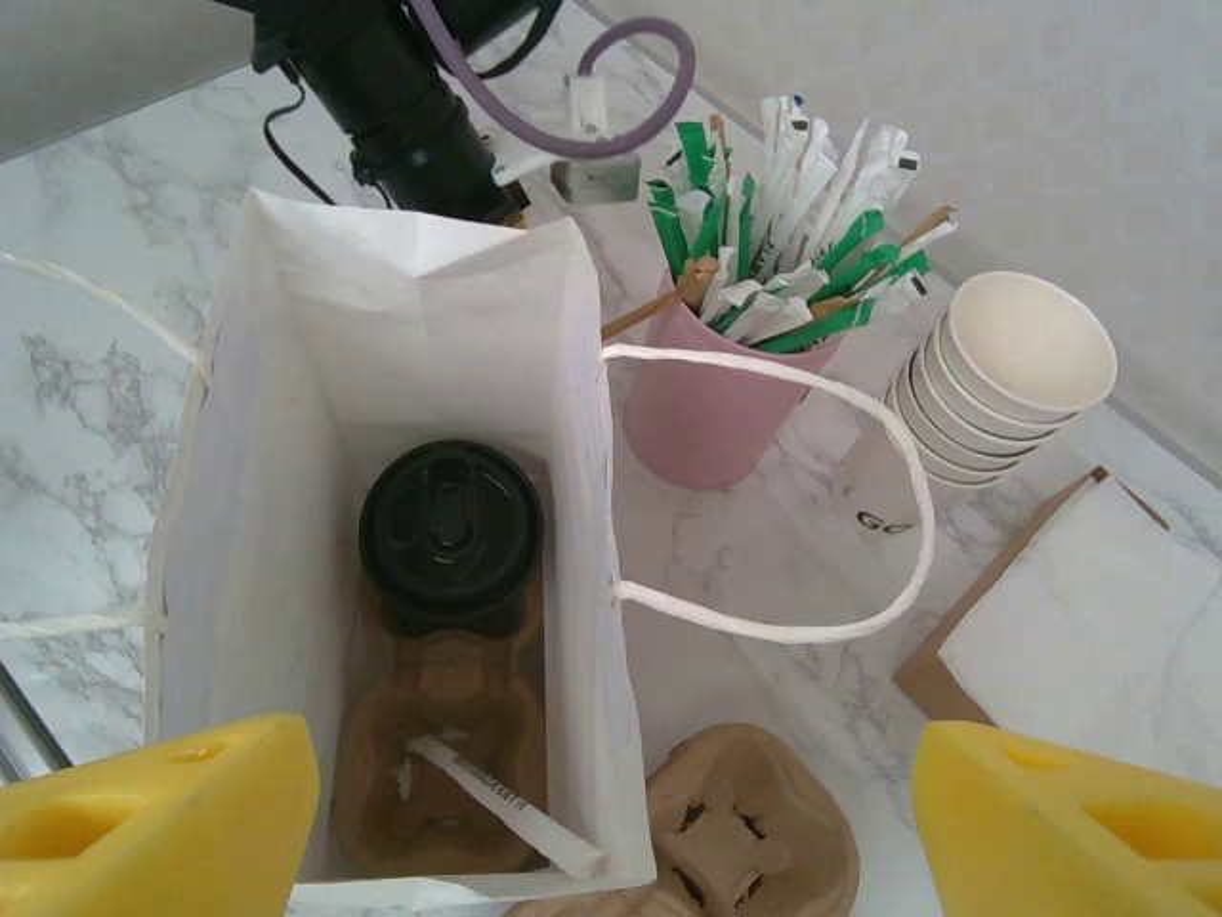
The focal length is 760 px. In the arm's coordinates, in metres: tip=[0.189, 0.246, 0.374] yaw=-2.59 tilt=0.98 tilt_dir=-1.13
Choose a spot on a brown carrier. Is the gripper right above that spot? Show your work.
Brown carrier: pixel (430, 738)
Spot straight below the gripper: (529, 844)
Gap right in the image ≈ -0.050 m
Gap up in the image ≈ 0.060 m
Image right, in the arm's axes = (cos(yaw), sin(yaw)) = (cos(-2.59), sin(-2.59)) = (-0.852, -0.524)
Image up, in the arm's axes = (-sin(yaw), cos(yaw)) = (0.524, -0.852)
Move = gap right × image right + gap up × image up = -0.050 × (-0.852, -0.524) + 0.060 × (0.524, -0.852) = (0.074, -0.025) m
Target = tip + move = (0.189, 0.246) + (0.074, -0.025) = (0.263, 0.221) m
Length of the move = √(0.074² + (-0.025)²) = 0.078 m
Lined up (within 0.02 m)? 0.078 ≥ 0.02, so no
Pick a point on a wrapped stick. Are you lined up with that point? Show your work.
Wrapped stick: pixel (506, 807)
Spot straight below the gripper: (529, 844)
Gap right in the image ≈ -0.008 m
Gap up in the image ≈ 0.014 m
Image right, in the arm's axes = (cos(yaw), sin(yaw)) = (cos(-2.59), sin(-2.59)) = (-0.852, -0.524)
Image up, in the arm's axes = (-sin(yaw), cos(yaw)) = (0.524, -0.852)
Move = gap right × image right + gap up × image up = -0.008 × (-0.852, -0.524) + 0.014 × (0.524, -0.852) = (0.014, -0.008) m
Target = tip + move = (0.189, 0.246) + (0.014, -0.008) = (0.203, 0.238) m
Length of the move = √(0.014² + (-0.008)²) = 0.016 m
Lined up (within 0.02 m)? 0.016 < 0.02, so yes
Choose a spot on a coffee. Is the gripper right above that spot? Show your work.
Coffee: pixel (453, 533)
Spot straight below the gripper: (529, 844)
Gap right in the image ≈ -0.041 m
Gap up in the image ≈ 0.131 m
Image right, in the arm's axes = (cos(yaw), sin(yaw)) = (cos(-2.59), sin(-2.59)) = (-0.852, -0.524)
Image up, in the arm's axes = (-sin(yaw), cos(yaw)) = (0.524, -0.852)
Move = gap right × image right + gap up × image up = -0.041 × (-0.852, -0.524) + 0.131 × (0.524, -0.852) = (0.104, -0.090) m
Target = tip + move = (0.189, 0.246) + (0.104, -0.090) = (0.293, 0.156) m
Length of the move = √(0.104² + (-0.090)²) = 0.138 m
Lined up (within 0.02 m)? 0.138 ≥ 0.02, so no
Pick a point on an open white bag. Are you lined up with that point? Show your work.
Open white bag: pixel (411, 306)
Spot straight below the gripper: (529, 844)
Gap right in the image ≈ -0.059 m
Gap up in the image ≈ 0.183 m
Image right, in the arm's axes = (cos(yaw), sin(yaw)) = (cos(-2.59), sin(-2.59)) = (-0.852, -0.524)
Image up, in the arm's axes = (-sin(yaw), cos(yaw)) = (0.524, -0.852)
Move = gap right × image right + gap up × image up = -0.059 × (-0.852, -0.524) + 0.183 × (0.524, -0.852) = (0.146, -0.125) m
Target = tip + move = (0.189, 0.246) + (0.146, -0.125) = (0.335, 0.121) m
Length of the move = √(0.146² + (-0.125)²) = 0.192 m
Lined up (within 0.02 m)? 0.192 ≥ 0.02, so no
